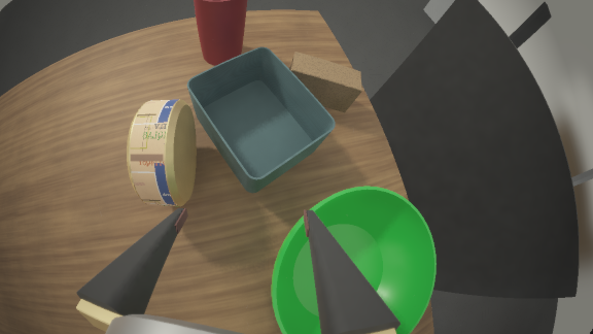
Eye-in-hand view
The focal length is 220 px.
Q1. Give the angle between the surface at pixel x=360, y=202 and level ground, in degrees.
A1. 67

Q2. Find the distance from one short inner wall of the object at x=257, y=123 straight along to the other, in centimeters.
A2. 10.7

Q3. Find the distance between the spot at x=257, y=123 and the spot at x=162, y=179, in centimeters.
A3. 12.7

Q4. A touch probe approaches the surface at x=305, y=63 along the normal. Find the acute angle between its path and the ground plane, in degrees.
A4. 90

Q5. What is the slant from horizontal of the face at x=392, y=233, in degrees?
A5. 57

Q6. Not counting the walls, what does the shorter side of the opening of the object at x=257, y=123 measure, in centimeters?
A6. 8.6

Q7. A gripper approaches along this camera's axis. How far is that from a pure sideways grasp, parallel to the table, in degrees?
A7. 68

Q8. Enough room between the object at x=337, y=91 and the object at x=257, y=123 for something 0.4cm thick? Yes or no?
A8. yes

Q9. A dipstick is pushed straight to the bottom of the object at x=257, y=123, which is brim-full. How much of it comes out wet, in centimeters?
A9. 5.3

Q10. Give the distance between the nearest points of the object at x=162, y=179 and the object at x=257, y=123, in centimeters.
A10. 0.6

